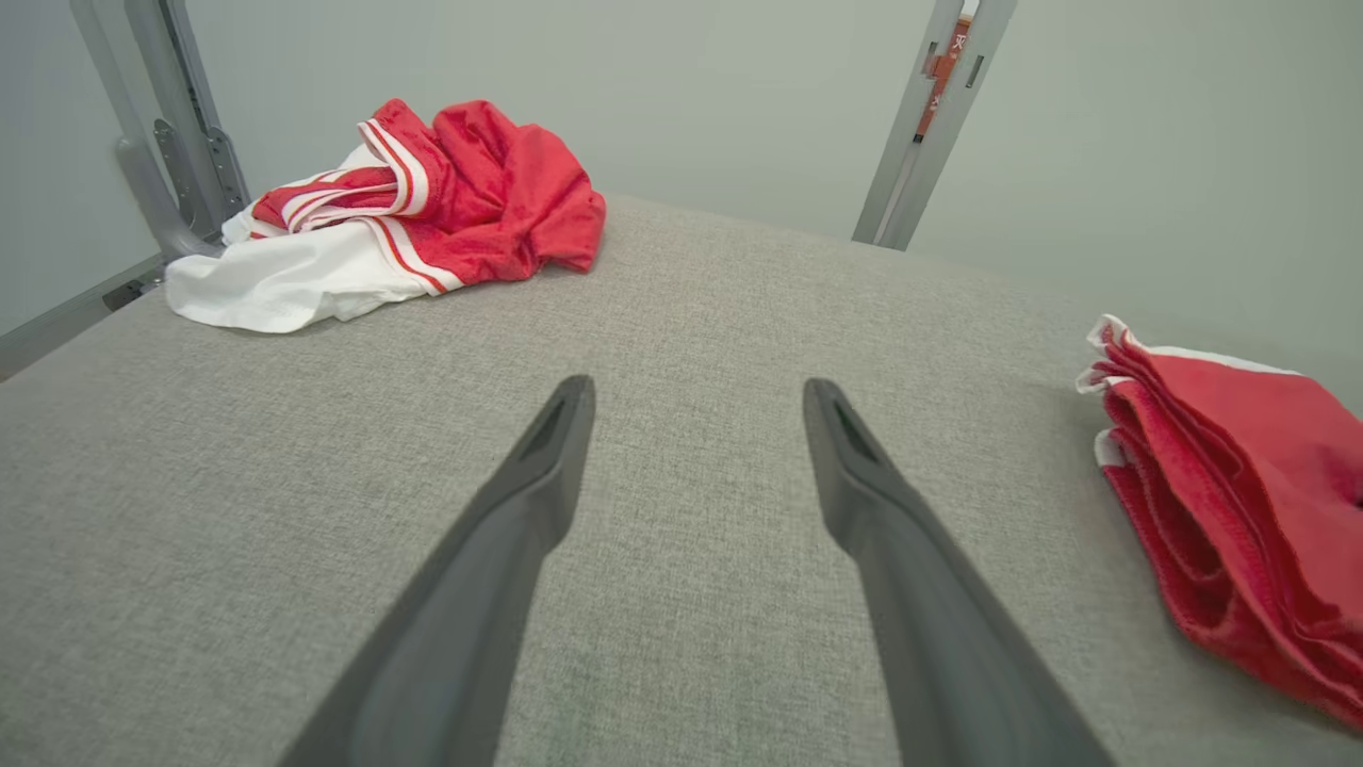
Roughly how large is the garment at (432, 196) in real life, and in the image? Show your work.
Real size ~ 22.9 cm
Edge pixels: (224, 239), (580, 167)
Apparent size = sqrt((580 - 224)**2 + (239 - 167)**2) = 363 px
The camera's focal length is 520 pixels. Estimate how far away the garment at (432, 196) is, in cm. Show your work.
Depth = focal length * real size / apparent size = 520 * 22.9 / 363 = 32.8 cm
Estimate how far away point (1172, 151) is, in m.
0.618
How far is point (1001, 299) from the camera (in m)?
0.377
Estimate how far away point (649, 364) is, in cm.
25.5
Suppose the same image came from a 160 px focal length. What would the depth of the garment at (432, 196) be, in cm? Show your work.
Depth = focal length * real size / apparent size = 160 * 22.9 / 363 = 10.1 cm
